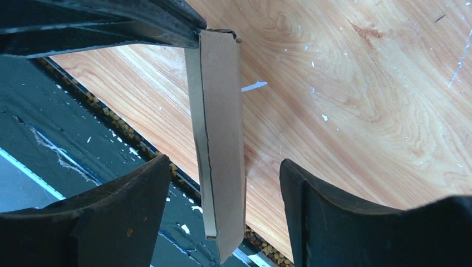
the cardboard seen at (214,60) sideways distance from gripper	Left 0.4 centimeters.
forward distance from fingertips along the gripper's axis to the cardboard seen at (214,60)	2.2 centimeters.
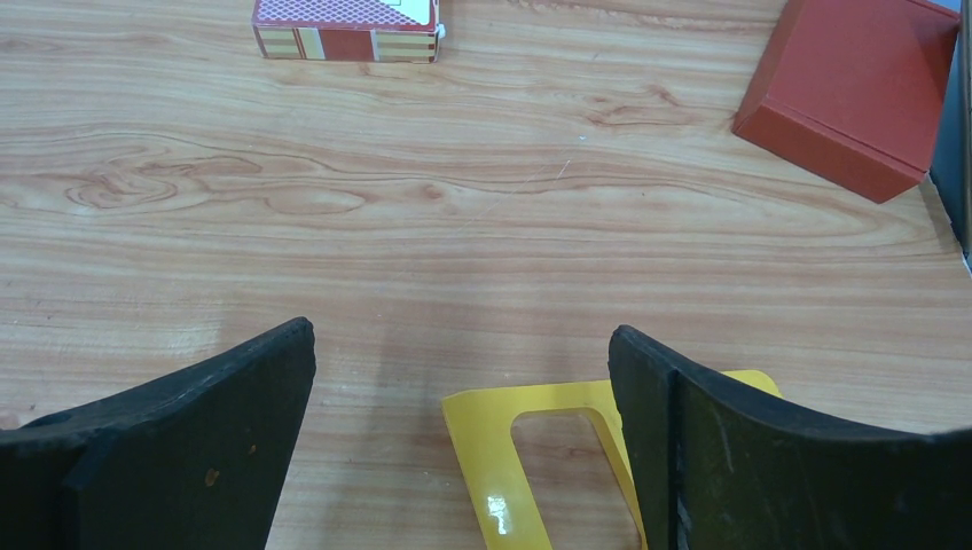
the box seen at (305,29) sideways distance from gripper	Left 8.3 centimeters.
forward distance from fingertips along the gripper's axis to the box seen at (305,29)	16.7 centimeters.
